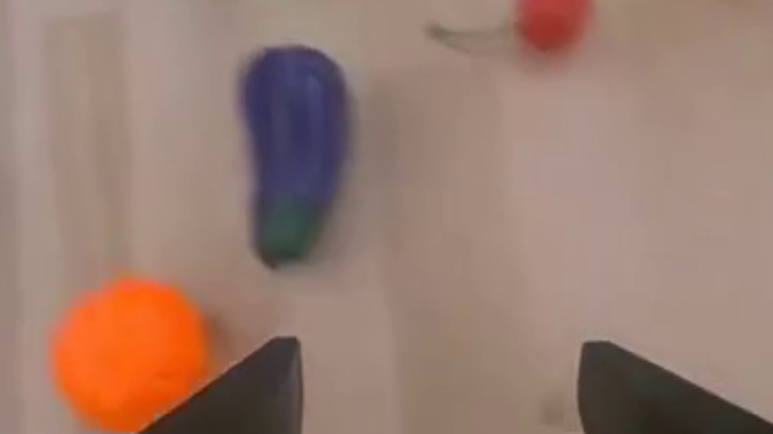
Moving a pointer leftward across the image, is the orange ribbed toy fruit at pixel [130, 337] reached after the purple eggplant?
Answer: yes
Turn this photo 90° to the right: does the orange ribbed toy fruit at pixel [130, 337] end up below or above the purple eggplant?
Answer: above
If the picture were flipped upside down, would the orange ribbed toy fruit at pixel [130, 337] be above the purple eggplant?
Answer: yes
